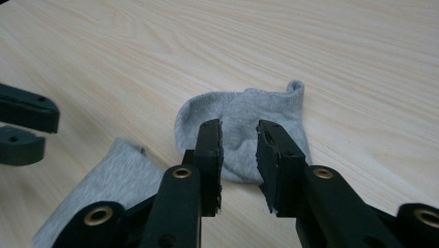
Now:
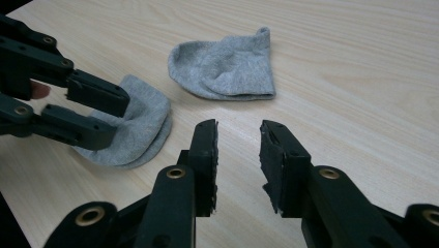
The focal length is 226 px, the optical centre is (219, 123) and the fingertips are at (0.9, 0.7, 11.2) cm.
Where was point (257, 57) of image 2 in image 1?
[288, 122]
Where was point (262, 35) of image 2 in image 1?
[296, 94]
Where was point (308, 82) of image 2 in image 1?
[352, 159]
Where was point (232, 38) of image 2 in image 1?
[257, 94]
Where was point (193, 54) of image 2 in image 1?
[205, 109]
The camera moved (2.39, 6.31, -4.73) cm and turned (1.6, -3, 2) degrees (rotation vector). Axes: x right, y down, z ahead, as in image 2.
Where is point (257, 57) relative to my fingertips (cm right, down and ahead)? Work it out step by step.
Same point in image 1: (288, 122)
Lens distortion: small
With the camera's turn undone = (288, 122) rotated by (-1.6, 3, -2) degrees = (301, 126)
Disparity in y = 126 - 57 = 69 px
Pixels from centre = 126 - 123 = 3 px
Depth = (focal length * move down - pixels from centre * move ahead) / disparity = (226 * 6.31 - 3 * (-4.73)) / 69 = (1426.06 - (-14.19)) / 69 = 1440.25 / 69 = 20.9 cm
Right of the camera = (x - centre x) * depth / focal length = (257 - 219) * 20.9 / 226 = 3.5 cm
Down from the camera = (y - centre y) * depth / focal length = (57 - 123) * 20.9 / 226 = -6.1 cm
Offset = (right, down, depth) - fingertips = (3.5, -6.1, 20.9) - (0.9, 0.7, 11.2) = (2.6, -6.8, 9.7) cm
If I closed now, would that point be between the fingertips? no
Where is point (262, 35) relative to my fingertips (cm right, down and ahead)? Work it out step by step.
Same point in image 1: (296, 94)
Lens distortion: small
With the camera's turn undone = (296, 94) rotated by (-1.6, 3, -2) degrees = (308, 97)
Disparity in y = 97 - 35 = 62 px
Pixels from centre = 97 - 123 = -26 px
Depth = (focal length * move down - pixels from centre * move ahead) / disparity = (226 * 6.31 - (-26) * (-4.73)) / 62 = (1426.06 - 122.98) / 62 = 1303.08 / 62 = 21.0 cm
Right of the camera = (x - centre x) * depth / focal length = (262 - 219) * 21.0 / 226 = 4.0 cm
Down from the camera = (y - centre y) * depth / focal length = (35 - 123) * 21.0 / 226 = -8.2 cm
Offset = (right, down, depth) - fingertips = (4.0, -8.2, 21.0) - (0.9, 0.7, 11.2) = (3.1, -8.9, 9.8) cm
If I closed now, would that point be between the fingertips? no
